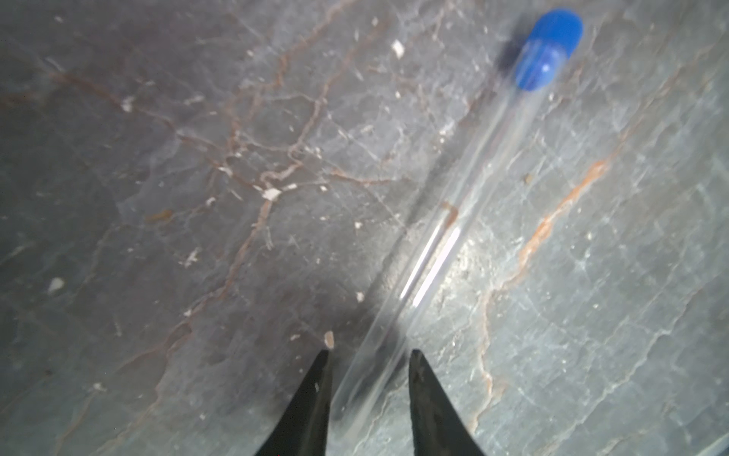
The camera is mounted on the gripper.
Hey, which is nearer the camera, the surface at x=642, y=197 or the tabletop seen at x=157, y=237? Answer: the tabletop seen at x=157, y=237
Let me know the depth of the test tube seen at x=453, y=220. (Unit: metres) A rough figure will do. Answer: around 0.10 metres
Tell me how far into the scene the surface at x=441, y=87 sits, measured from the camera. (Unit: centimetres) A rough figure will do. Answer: around 9 centimetres
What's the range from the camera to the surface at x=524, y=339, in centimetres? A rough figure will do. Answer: around 11 centimetres
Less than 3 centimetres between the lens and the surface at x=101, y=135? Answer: no
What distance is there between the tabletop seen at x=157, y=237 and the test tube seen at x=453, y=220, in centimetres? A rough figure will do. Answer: around 10 centimetres
